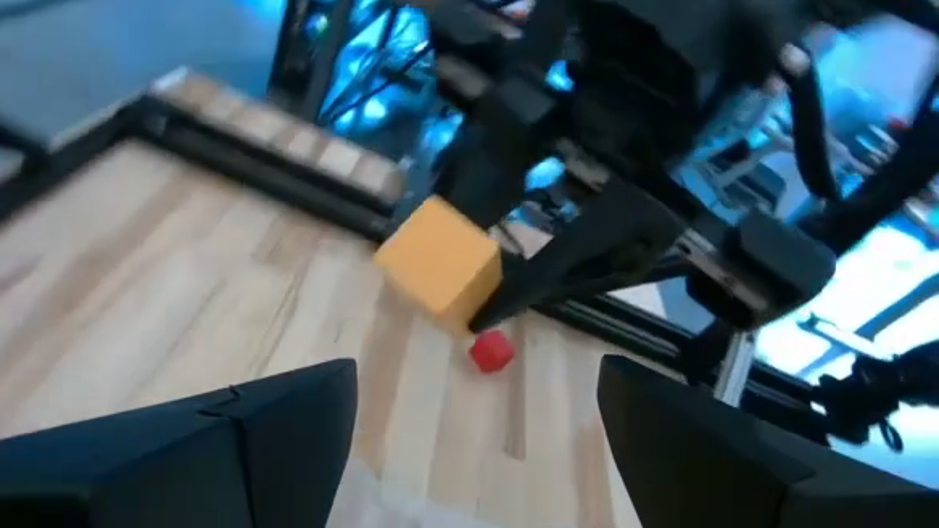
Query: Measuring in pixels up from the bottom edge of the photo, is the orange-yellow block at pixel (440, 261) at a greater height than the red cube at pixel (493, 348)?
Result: Yes.
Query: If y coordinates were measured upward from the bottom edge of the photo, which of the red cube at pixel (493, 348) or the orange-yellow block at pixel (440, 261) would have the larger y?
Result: The orange-yellow block.
